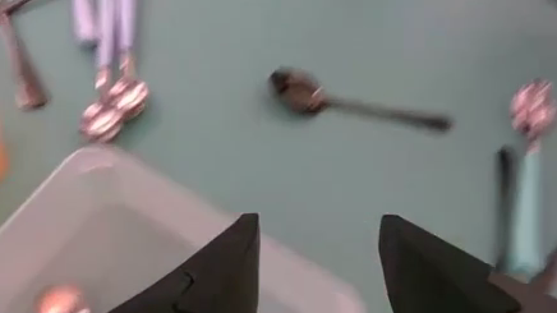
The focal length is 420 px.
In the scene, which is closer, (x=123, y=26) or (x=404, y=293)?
(x=404, y=293)

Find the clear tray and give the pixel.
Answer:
[129, 233]

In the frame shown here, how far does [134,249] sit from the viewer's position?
277mm

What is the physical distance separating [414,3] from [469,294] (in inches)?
16.96

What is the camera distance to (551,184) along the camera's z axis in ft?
1.19

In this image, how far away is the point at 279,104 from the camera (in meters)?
0.35

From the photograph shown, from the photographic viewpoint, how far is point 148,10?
0.37 m

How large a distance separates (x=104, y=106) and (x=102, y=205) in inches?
2.96

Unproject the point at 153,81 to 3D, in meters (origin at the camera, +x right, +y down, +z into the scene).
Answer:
(-0.102, -0.061, 0.340)

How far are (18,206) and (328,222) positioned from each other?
215 millimetres

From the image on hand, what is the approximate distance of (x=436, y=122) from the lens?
0.37 metres

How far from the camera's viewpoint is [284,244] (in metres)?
0.30

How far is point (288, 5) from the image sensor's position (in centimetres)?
40.3

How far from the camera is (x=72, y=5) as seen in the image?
1.178ft

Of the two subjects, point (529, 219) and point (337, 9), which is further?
point (337, 9)

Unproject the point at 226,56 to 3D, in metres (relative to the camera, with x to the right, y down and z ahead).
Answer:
(-0.045, -0.087, 0.363)

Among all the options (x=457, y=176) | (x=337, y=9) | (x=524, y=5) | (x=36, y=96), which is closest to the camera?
(x=36, y=96)

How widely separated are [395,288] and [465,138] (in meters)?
0.31
